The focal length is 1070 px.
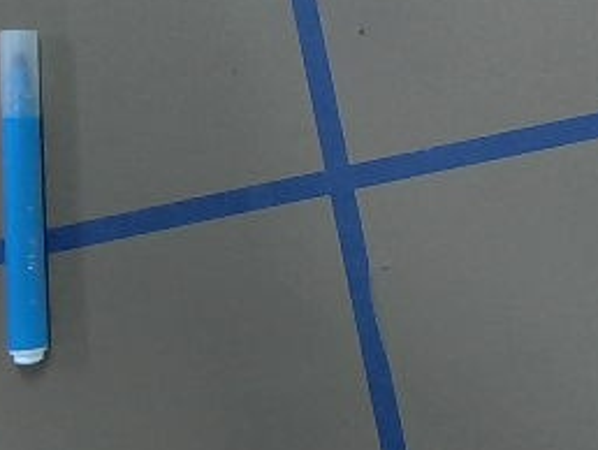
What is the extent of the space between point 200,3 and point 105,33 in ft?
0.135

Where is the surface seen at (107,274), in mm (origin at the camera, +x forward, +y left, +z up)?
(446, 77, -19)

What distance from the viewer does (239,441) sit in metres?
0.443

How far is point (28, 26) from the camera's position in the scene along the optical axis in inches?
17.46

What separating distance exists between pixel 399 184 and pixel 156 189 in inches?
3.89

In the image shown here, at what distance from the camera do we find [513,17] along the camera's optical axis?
1.376ft

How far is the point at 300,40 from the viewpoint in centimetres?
43.0

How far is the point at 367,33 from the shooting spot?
0.427 m

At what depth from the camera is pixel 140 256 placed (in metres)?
0.444

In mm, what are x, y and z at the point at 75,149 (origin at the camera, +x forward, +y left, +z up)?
(444, 91, 31)

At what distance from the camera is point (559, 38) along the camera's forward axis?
41.8 centimetres

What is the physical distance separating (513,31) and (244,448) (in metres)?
0.198

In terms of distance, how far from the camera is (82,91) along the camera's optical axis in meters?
0.442

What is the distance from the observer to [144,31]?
43.8cm

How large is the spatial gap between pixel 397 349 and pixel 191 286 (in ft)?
0.284

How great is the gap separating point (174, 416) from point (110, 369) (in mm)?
32

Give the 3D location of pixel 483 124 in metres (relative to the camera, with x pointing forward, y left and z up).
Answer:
(0.424, -0.074, 0.040)

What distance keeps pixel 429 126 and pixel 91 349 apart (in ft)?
0.536
